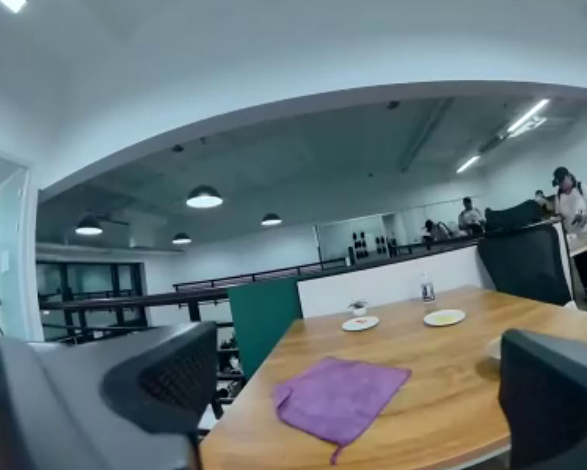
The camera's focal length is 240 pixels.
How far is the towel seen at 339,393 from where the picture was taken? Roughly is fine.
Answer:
Estimated at 0.5 m.
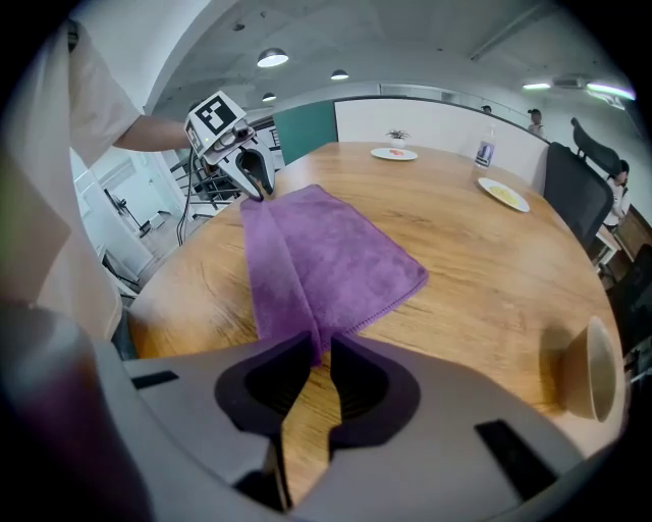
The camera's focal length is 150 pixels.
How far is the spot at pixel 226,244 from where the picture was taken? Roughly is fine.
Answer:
Estimated at 0.2 m.
